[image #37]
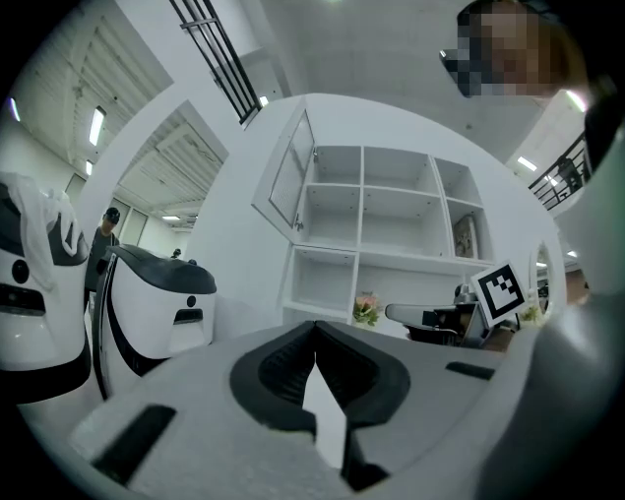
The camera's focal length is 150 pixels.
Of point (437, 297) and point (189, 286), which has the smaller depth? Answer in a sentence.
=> Point (189, 286) is nearer the lens.
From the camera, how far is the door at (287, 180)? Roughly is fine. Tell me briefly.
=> Depth: 0.52 metres.
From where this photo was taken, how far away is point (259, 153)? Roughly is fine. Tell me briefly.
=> Roughly 1.30 metres from the viewpoint.
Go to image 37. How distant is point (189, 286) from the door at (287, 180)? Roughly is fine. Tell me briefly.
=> About 0.62 metres apart.
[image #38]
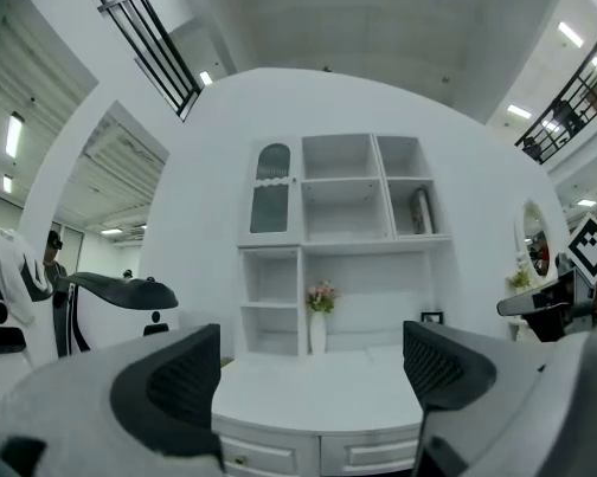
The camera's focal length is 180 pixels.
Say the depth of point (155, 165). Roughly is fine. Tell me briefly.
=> 1.89 metres or so.
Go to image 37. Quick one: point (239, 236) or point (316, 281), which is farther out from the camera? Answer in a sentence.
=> Point (239, 236) is more distant.
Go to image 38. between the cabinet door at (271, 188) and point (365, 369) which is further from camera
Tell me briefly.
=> Probably the cabinet door at (271, 188).
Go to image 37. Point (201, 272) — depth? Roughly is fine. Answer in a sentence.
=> I'd estimate 0.63 metres.
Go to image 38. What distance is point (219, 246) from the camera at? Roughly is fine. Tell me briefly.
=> 1.13 metres, roughly.
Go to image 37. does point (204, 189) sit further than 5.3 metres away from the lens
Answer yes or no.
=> No
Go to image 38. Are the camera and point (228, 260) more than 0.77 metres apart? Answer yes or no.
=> Yes
